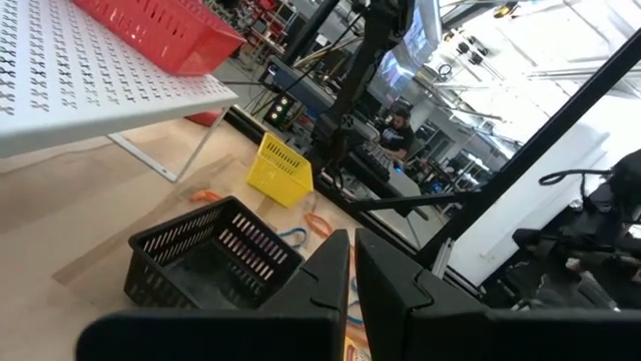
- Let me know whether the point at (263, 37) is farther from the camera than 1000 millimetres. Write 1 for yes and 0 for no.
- 1
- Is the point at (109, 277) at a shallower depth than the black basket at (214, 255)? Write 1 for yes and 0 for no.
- 1
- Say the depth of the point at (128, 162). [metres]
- Approximately 0.38 metres
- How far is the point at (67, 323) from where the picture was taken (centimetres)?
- Approximately 21 centimetres
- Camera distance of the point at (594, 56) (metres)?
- Approximately 3.18 metres
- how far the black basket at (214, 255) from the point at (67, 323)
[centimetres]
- Approximately 15 centimetres
